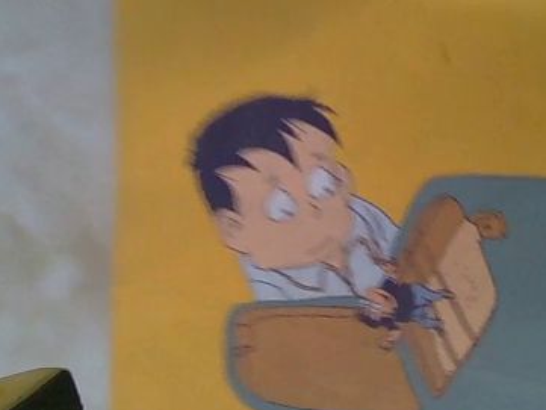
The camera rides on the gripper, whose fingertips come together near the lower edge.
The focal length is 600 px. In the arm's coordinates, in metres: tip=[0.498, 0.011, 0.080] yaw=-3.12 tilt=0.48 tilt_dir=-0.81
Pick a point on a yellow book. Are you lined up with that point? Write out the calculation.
Yellow book: at (431, 189)
Spot straight below the gripper: (403, 310)
Gap right in the image ~ 0.007 m
Gap up in the image ~ 0.028 m
Image right, in the arm's axes = (cos(yaw), sin(yaw)) = (cos(-3.12), sin(-3.12)) = (-1.000, -0.022)
Image up, in the arm's axes = (-sin(yaw), cos(yaw)) = (0.022, -1.000)
Move = gap right * image right + gap up * image up = 0.007 * (-1.000, -0.022) + 0.028 * (0.022, -1.000) = (-0.006, -0.028) m
New position = tip + move = (0.498, 0.011) + (-0.006, -0.028) = (0.492, -0.017) m
Length of the move = sqrt((-0.006)**2 + (-0.028)**2) = 0.029 m
Lined up (within 0.02 m)? 0.029 >= 0.02, so no
